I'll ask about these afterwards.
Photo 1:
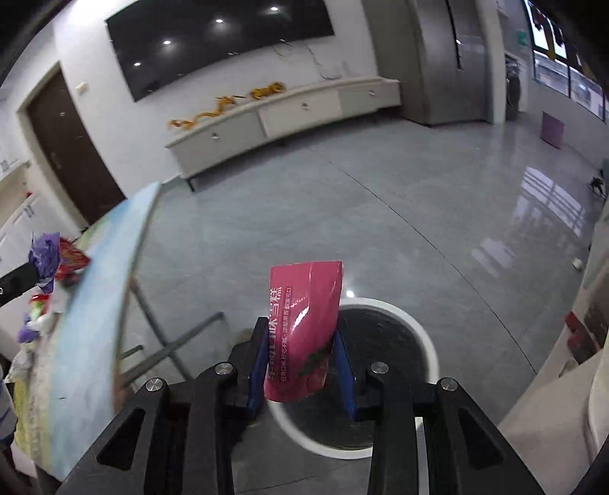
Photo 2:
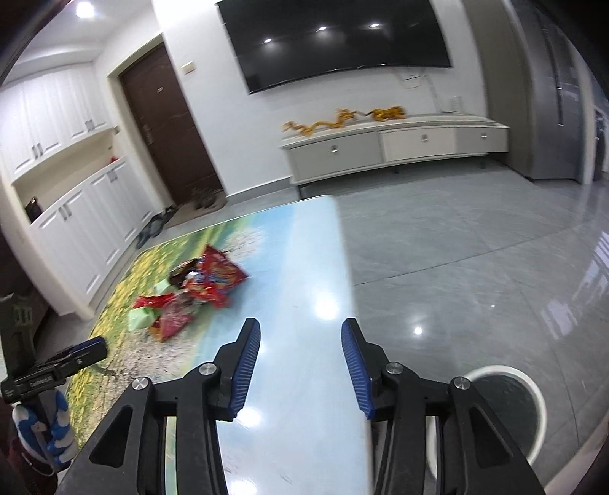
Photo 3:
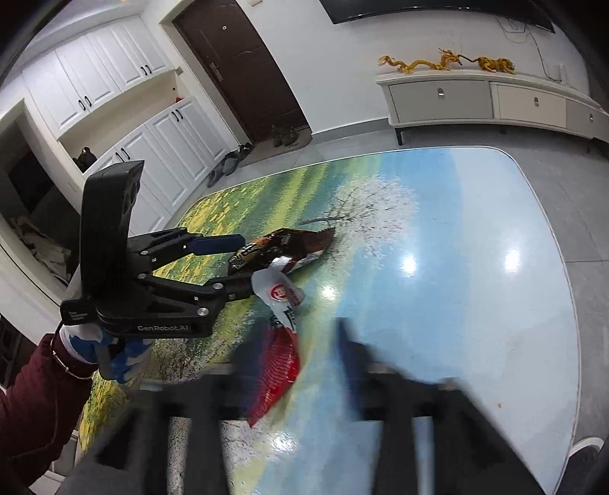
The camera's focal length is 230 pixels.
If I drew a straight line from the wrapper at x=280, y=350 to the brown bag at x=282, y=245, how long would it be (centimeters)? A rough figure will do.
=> 9
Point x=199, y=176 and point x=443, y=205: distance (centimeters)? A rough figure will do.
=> 230
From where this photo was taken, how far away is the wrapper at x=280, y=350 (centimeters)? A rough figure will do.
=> 16
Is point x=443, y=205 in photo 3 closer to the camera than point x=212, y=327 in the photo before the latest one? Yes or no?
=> Yes.
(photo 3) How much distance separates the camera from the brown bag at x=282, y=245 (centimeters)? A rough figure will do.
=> 20
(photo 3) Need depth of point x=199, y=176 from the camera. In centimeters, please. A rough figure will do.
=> 202
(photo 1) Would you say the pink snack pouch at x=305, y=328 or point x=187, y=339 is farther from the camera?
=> point x=187, y=339
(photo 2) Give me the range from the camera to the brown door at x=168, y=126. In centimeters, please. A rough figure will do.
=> 192
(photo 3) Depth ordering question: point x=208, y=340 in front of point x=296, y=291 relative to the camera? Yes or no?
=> No.
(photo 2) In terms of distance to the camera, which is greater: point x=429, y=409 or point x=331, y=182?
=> point x=331, y=182
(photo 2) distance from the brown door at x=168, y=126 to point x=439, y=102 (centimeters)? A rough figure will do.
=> 264
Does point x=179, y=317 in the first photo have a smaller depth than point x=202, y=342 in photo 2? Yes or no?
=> No.
